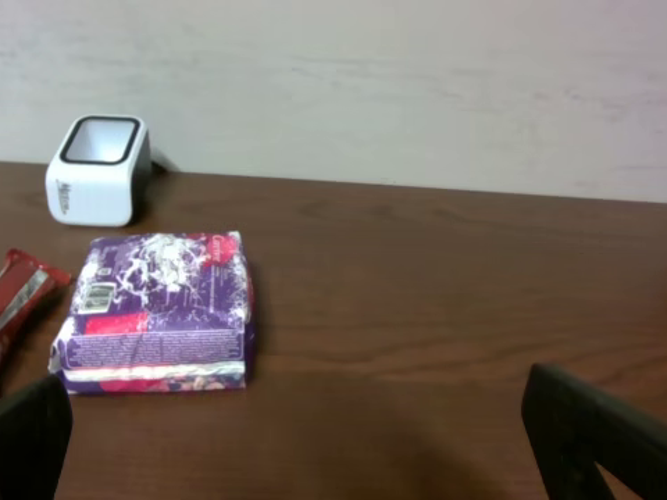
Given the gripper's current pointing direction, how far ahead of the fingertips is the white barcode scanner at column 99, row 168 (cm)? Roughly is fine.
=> 37
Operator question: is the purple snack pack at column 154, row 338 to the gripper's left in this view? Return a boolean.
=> true
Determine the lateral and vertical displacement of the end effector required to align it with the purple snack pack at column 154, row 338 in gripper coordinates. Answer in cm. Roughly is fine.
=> 8 left, 9 down
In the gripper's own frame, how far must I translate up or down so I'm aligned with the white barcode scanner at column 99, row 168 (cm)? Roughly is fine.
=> 4 down
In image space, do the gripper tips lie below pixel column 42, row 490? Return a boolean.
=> false
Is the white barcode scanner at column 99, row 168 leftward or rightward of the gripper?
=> left
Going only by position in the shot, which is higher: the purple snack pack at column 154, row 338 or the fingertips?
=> the purple snack pack at column 154, row 338
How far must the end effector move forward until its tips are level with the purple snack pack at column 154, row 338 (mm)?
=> 151
